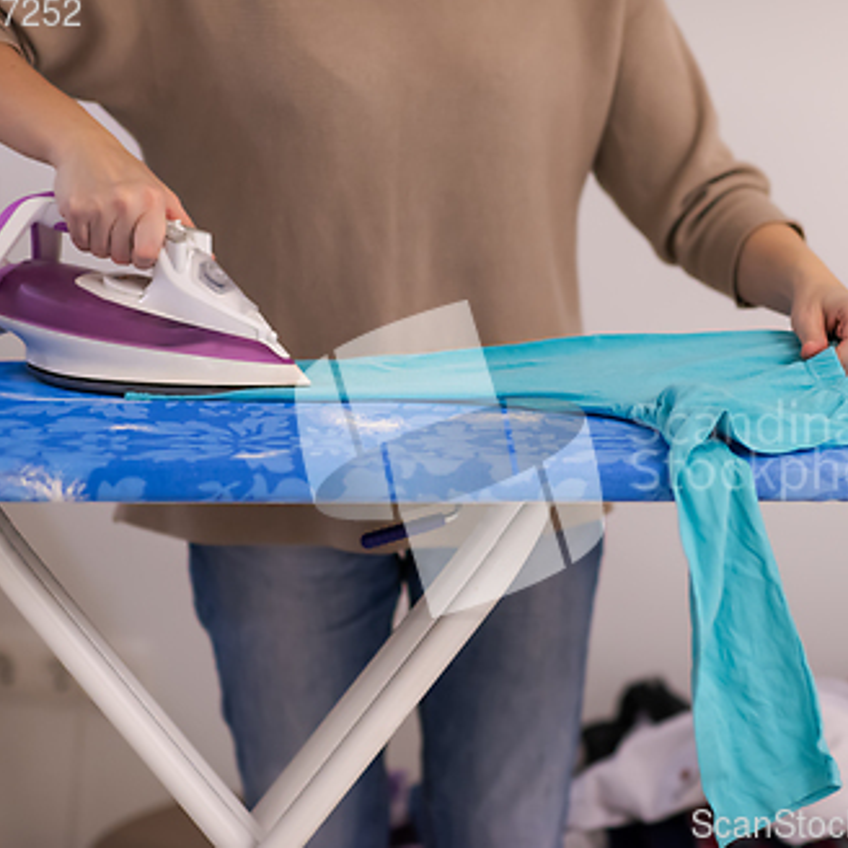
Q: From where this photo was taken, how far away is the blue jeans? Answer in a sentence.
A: From the viewpoint of this photo, the blue jeans is 1295 mm away.
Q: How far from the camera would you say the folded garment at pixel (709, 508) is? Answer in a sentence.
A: The z-distance from the camera to the folded garment at pixel (709, 508) is 909 mm.
